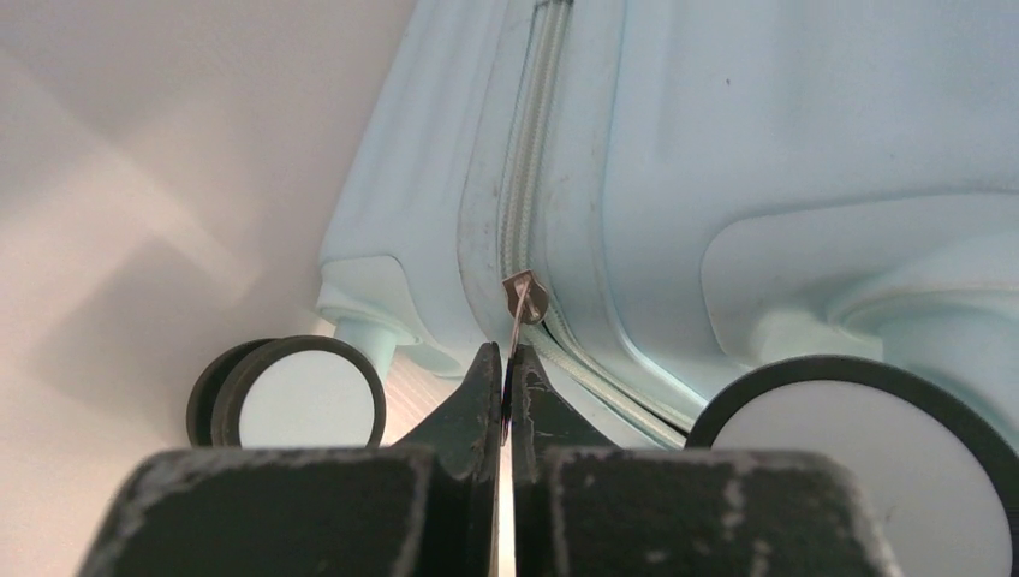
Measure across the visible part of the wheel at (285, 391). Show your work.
Actual size ≈ 6.4 cm
Edges: (220, 391), (382, 391)
Size in pixels = 382 − 220 = 162 px
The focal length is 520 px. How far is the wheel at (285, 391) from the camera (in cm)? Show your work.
Depth = focal length × actual size / size in pixels = 520 × 6.4 / 162 = 20.5 cm
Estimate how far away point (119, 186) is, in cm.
19.0
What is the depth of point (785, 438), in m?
0.117
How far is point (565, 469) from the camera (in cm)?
3.3
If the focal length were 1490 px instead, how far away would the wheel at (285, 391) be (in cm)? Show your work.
Depth = focal length × actual size / size in pixels = 1490 × 6.4 / 162 = 58.9 cm
